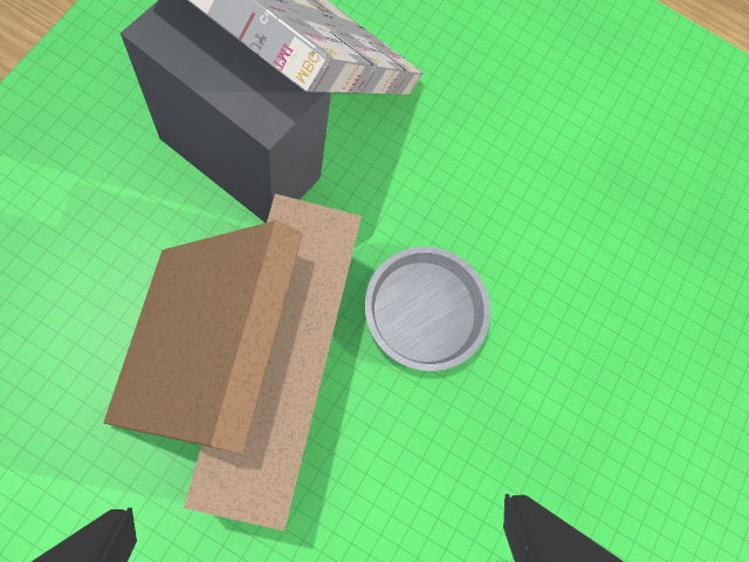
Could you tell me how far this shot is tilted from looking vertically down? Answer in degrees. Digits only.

18

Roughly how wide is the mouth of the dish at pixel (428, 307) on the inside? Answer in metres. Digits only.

0.051

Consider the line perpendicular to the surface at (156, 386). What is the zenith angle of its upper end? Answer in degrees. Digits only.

54

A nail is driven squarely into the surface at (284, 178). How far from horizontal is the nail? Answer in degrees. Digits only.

0

